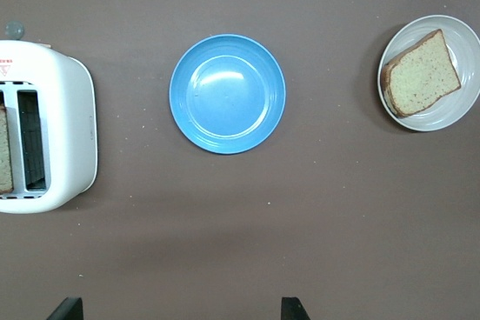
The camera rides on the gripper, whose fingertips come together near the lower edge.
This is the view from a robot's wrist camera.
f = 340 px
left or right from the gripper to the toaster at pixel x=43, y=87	Left.
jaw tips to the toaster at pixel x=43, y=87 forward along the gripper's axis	27 cm.
